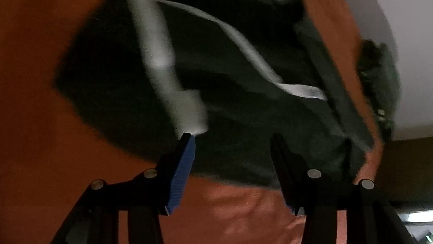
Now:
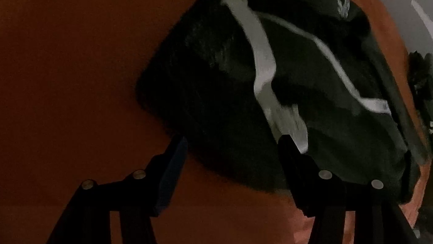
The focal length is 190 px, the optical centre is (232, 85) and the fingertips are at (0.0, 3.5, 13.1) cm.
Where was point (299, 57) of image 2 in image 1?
[204, 42]
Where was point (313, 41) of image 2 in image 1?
[221, 26]
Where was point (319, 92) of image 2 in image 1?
[228, 77]
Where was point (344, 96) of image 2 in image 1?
[258, 80]
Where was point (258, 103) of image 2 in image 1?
[153, 89]
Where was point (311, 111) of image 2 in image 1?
[217, 97]
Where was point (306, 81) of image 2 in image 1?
[211, 66]
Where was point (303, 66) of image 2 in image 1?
[209, 51]
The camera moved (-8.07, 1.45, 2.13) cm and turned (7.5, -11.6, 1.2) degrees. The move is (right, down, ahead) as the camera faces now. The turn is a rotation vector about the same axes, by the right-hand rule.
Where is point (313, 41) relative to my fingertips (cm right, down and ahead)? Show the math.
Same point in image 1: (221, 26)
Lens distortion: too large to triangulate
Depth by eye ≈ 26.7 cm
Right of the camera ≈ 12.4 cm
Down from the camera ≈ -6.7 cm
From the fingertips = (right, down, depth) - fingertips = (12.4, -6.7, 26.7) - (0.0, 3.5, 13.1) = (12.4, -10.2, 13.6) cm
Between the fingers? no
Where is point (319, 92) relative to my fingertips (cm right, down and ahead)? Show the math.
Same point in image 1: (228, 77)
Lens distortion: too large to triangulate
Depth by eye ≈ 26.0 cm
Right of the camera ≈ 12.9 cm
Down from the camera ≈ 1.0 cm
From the fingertips = (right, down, depth) - fingertips = (12.9, 1.0, 26.0) - (0.0, 3.5, 13.1) = (12.9, -2.5, 12.9) cm
Between the fingers? no
